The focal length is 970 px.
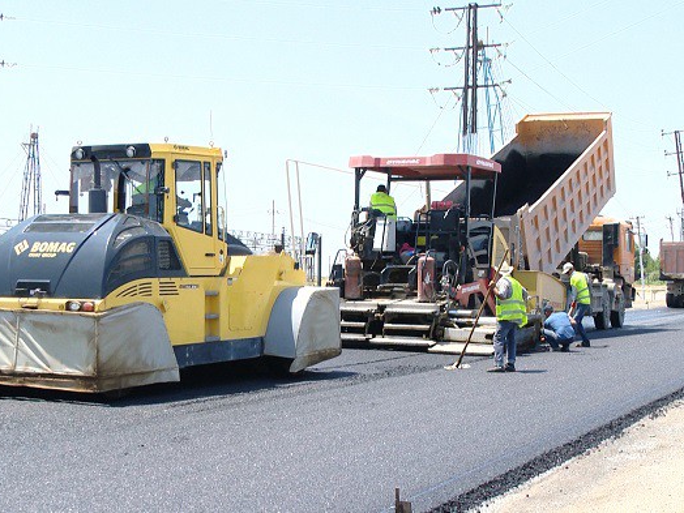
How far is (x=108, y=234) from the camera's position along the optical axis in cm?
828

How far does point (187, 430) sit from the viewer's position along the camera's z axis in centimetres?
702

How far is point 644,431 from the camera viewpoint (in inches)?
300

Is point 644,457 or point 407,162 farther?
point 407,162

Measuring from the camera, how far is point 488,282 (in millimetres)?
13991

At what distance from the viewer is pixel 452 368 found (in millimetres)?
11371

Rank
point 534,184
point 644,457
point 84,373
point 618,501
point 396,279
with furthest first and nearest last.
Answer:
point 534,184 > point 396,279 > point 84,373 > point 644,457 > point 618,501

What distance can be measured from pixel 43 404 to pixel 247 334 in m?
2.33

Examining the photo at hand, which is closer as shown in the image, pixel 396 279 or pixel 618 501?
pixel 618 501

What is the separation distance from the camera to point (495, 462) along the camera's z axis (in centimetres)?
626

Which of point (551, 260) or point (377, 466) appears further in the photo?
point (551, 260)

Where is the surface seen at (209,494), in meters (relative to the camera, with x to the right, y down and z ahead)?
(-0.72, 1.29, 5.25)

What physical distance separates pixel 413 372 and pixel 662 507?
18.9 ft

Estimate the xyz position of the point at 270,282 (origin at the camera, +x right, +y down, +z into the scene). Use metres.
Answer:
(-0.74, 0.27, 10.09)

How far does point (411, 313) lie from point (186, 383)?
4.51 metres

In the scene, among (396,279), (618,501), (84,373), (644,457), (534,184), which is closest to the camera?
(618,501)

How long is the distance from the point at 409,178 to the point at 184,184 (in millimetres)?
6905

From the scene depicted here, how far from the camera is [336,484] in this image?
18.2 feet

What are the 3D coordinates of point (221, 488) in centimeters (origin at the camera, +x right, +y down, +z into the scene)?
(-67, 129, 537)

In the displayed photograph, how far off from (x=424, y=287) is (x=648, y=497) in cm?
818

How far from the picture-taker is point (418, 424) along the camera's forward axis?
7464 mm

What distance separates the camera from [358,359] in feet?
40.1

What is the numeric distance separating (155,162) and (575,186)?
9.34 m
